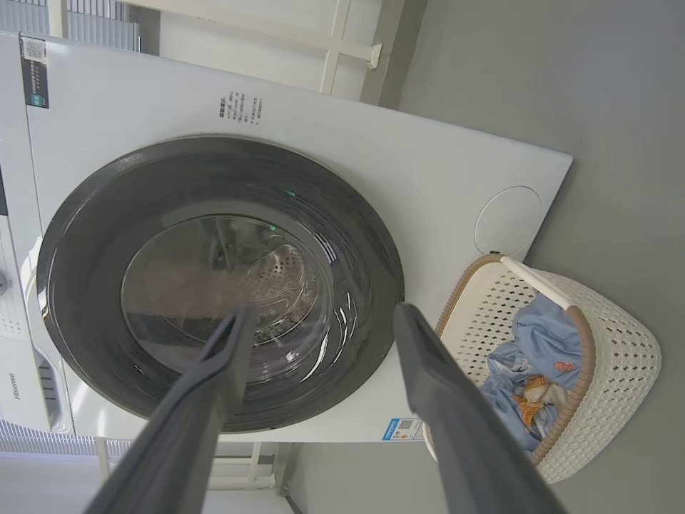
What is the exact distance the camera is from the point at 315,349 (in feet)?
1.779

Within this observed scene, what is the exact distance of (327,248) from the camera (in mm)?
448

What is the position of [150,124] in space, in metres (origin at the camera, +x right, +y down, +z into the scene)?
(-0.204, -0.141, 0.360)

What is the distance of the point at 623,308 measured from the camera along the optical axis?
44.1 cm

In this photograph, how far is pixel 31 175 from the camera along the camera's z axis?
0.355 m

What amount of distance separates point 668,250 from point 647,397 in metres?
0.161

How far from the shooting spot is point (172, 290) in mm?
484

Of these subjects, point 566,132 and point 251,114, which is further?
point 566,132

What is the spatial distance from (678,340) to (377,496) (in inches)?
32.67

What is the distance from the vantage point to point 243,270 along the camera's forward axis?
0.498 metres

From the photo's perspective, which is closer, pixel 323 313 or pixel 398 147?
pixel 398 147

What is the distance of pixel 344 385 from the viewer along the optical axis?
0.555 m

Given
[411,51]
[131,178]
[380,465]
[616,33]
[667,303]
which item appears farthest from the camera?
[411,51]

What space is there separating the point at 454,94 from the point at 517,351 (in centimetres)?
60.9

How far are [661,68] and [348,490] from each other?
1.260 meters

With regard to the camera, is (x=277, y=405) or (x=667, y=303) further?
(x=277, y=405)

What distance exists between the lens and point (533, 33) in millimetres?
639

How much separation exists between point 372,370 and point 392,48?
3.180 ft

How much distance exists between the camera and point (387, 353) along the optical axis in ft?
1.774

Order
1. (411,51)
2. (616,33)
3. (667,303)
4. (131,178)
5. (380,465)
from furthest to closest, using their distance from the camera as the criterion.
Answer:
(411,51)
(380,465)
(616,33)
(667,303)
(131,178)

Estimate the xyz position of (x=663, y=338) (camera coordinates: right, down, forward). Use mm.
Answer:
(342, 87, 396)

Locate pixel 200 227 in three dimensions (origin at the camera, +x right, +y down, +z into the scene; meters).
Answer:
(-0.181, -0.038, 0.438)

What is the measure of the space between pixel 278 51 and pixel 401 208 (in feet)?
3.076
